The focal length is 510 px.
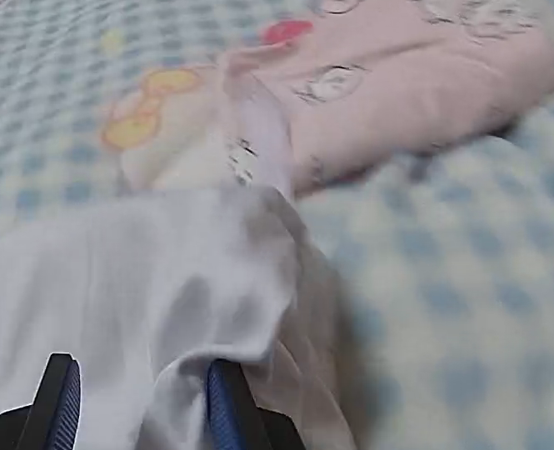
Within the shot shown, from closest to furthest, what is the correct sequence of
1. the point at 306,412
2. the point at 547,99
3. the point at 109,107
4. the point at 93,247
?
the point at 306,412 → the point at 93,247 → the point at 547,99 → the point at 109,107

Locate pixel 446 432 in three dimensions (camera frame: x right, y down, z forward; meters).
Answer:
(0.057, 0.063, 0.147)

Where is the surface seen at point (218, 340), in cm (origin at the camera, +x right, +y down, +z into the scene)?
(-1.4, 3.0, 12.9)

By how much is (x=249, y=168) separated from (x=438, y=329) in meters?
0.118

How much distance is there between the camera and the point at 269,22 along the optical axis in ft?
1.214

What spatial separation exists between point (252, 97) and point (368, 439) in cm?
19.6

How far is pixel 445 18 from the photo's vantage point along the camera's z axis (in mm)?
264

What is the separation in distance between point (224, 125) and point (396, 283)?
144 millimetres

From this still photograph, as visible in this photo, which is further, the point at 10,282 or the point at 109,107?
the point at 109,107

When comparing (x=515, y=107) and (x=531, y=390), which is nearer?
(x=531, y=390)

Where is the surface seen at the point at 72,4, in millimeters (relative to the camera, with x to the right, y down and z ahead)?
(-198, -232, 462)

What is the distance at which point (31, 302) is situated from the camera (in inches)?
6.91

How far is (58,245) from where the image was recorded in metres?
0.182

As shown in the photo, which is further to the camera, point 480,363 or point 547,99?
point 547,99

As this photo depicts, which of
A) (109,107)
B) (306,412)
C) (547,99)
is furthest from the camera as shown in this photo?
(109,107)

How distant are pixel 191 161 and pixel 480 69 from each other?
0.160 meters

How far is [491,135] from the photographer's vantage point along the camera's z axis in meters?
0.241

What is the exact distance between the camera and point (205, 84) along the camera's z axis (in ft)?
1.033

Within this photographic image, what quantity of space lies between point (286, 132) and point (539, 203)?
0.125 meters

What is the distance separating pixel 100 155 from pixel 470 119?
0.665 ft

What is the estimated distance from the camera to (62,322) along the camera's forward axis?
169 mm

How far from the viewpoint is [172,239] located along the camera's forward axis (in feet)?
0.541

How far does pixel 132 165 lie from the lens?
27.2 centimetres
